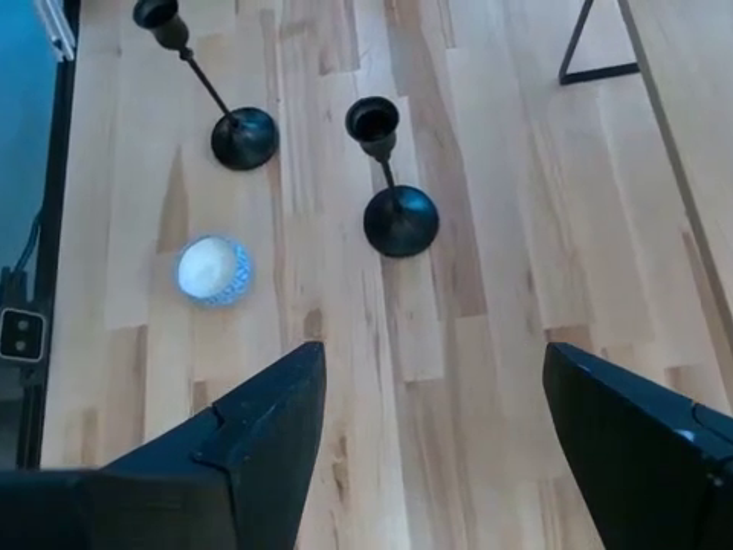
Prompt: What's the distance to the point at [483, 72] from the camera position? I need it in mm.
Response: Roughly 493 mm.

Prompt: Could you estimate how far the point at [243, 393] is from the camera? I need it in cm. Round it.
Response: I'd estimate 8 cm.

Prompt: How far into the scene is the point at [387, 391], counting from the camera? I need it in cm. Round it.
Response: Depth: 42 cm.

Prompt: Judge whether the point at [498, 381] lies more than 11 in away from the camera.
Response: yes

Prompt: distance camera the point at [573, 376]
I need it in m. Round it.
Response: It's about 0.09 m away.

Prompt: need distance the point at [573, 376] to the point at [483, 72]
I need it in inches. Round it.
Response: Roughly 18 in.

